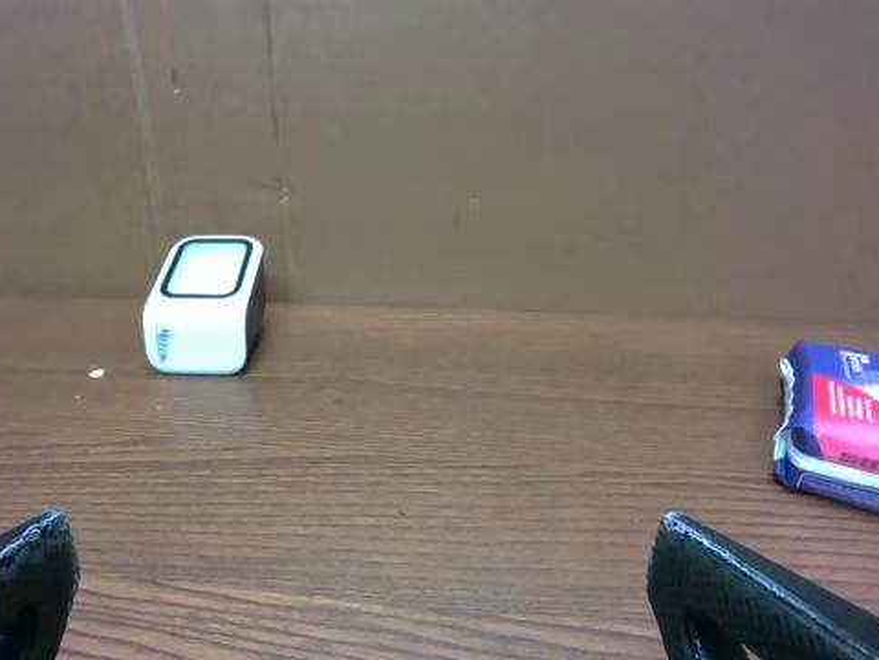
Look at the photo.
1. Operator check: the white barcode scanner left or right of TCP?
left
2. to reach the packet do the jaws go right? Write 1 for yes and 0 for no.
1
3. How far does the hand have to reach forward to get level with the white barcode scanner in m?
0.406
